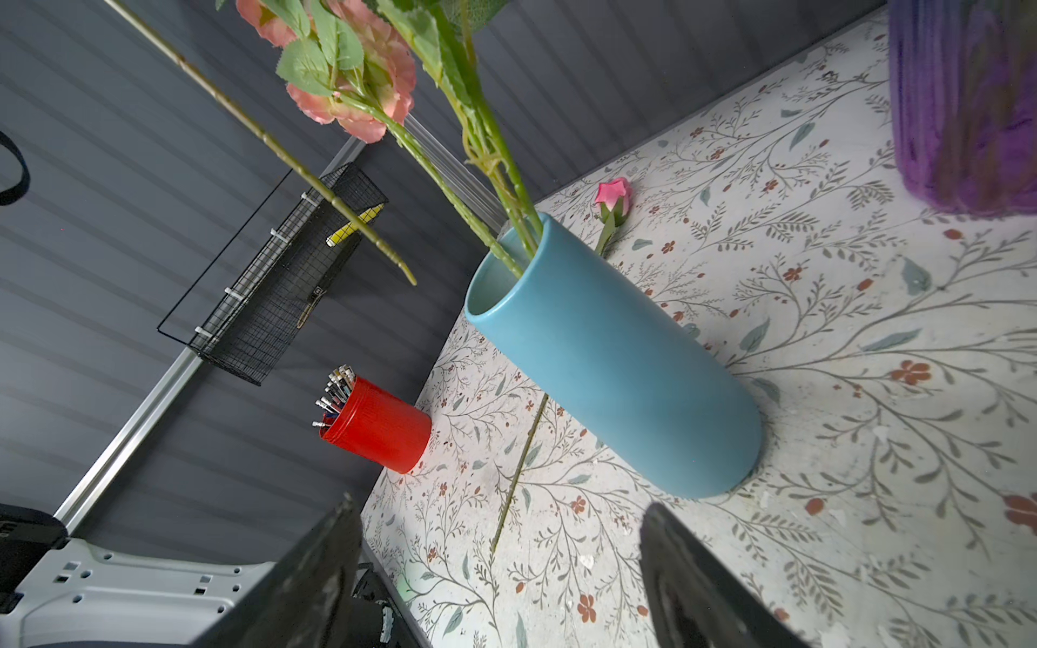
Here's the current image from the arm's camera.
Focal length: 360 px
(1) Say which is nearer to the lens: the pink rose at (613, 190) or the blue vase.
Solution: blue vase
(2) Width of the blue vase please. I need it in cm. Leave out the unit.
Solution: 7.8
